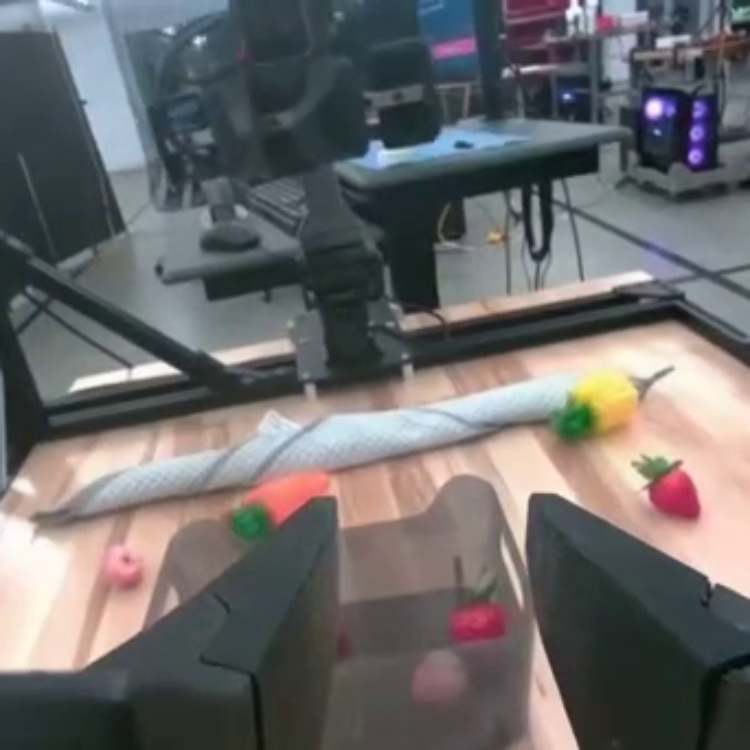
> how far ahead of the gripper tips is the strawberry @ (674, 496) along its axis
roughly 0.337 meters
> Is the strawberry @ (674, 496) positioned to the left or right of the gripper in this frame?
right
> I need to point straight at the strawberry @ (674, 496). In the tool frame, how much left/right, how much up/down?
0.200 meters right, 0.178 meters down
